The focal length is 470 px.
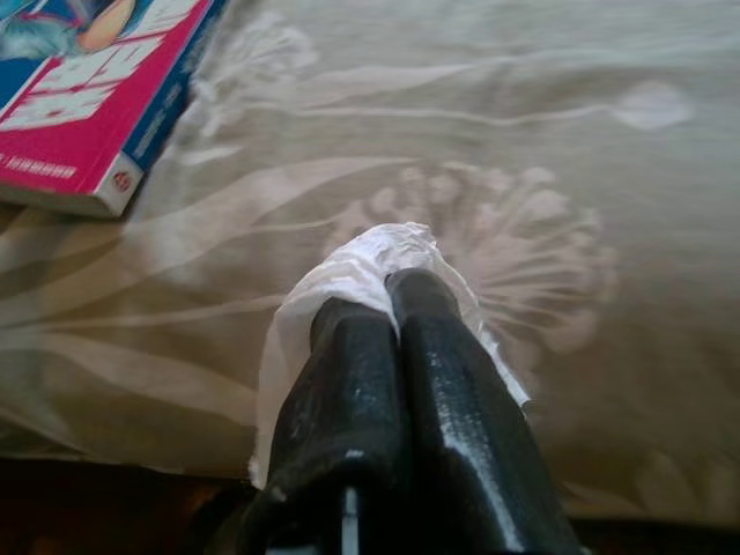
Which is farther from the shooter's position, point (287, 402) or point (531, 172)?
point (531, 172)

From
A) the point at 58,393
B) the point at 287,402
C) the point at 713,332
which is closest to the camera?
the point at 287,402

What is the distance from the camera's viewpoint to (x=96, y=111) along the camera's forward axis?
0.164 meters

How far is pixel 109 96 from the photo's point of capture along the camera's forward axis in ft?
0.548

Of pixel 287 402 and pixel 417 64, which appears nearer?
pixel 287 402

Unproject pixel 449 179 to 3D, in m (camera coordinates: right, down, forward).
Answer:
(0.030, -0.033, 0.158)

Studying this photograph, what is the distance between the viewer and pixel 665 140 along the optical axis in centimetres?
15.5

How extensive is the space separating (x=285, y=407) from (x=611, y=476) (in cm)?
12.6

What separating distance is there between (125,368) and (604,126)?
18.8 cm

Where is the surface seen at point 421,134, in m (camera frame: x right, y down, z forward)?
(0.022, -0.051, 0.166)

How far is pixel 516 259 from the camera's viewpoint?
14.8cm

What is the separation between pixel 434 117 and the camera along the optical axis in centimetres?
16.9

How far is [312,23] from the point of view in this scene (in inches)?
7.56

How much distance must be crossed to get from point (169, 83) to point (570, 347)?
0.536ft

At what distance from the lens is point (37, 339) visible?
170 mm

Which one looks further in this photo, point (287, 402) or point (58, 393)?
point (58, 393)

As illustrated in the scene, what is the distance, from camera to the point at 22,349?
6.69 inches

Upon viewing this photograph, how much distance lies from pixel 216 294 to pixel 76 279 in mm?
53

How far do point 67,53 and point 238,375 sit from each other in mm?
142

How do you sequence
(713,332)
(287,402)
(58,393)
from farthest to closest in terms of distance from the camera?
1. (58,393)
2. (713,332)
3. (287,402)

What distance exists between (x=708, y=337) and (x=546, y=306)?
0.163ft

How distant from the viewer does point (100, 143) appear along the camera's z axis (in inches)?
6.15

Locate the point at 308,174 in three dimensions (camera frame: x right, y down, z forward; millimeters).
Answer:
(-19, -36, 164)
